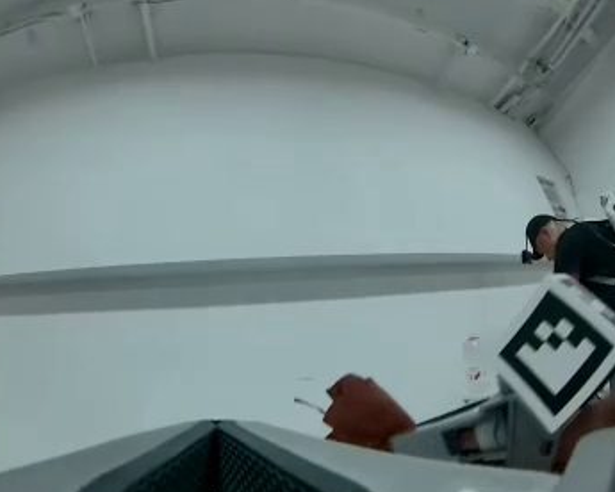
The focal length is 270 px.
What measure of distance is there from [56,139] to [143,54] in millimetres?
880

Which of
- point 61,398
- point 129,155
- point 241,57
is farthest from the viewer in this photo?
point 241,57

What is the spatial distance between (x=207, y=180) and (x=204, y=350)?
29.85 inches

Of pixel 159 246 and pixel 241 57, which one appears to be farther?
pixel 241 57

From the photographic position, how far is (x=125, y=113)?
3.951 ft

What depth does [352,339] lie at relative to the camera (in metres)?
1.202

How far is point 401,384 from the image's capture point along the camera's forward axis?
119.8cm

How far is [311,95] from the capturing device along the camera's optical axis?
1675mm

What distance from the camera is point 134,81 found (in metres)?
1.332

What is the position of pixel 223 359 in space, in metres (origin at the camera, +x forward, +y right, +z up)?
(0.975, -0.316, -0.454)

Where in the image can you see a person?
[582, 259]

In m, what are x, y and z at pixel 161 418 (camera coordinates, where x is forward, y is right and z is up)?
(0.785, -0.519, -0.663)

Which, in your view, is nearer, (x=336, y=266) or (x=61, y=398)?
(x=61, y=398)

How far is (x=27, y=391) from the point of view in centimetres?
59.6

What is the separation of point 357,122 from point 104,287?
5.536 ft

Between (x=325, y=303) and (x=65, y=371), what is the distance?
3.889 feet

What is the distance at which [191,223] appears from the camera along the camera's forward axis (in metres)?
1.052

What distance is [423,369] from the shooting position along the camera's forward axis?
4.165 feet
